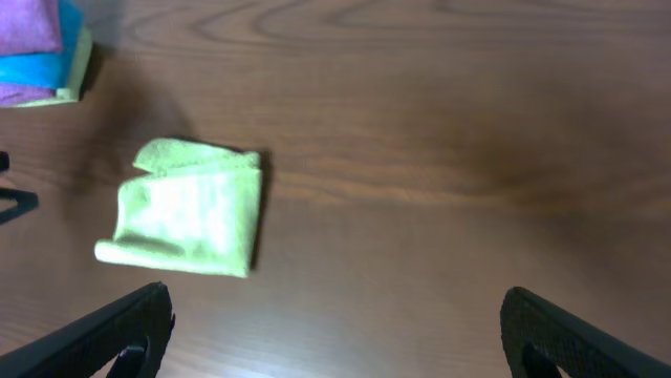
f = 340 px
Query: Give the depth of the spot at pixel column 415, row 258 relative to the camera. [cm] Roughly is fine. Format: JSON
Result: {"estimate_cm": 33}
Query: What is the distance between the camera and the spot at pixel column 91, row 134? [cm] Roughly is fine. Format: JSON
Result: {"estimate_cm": 45}
Query: Guess how far the spot at pixel column 318, row 92 is from the lens. [cm] Roughly is fine. Format: JSON
Result: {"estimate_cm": 41}
Query: camera distance: the spot at pixel column 432, row 336 less than the spot at pixel column 67, row 207? Format: JSON
Result: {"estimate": true}
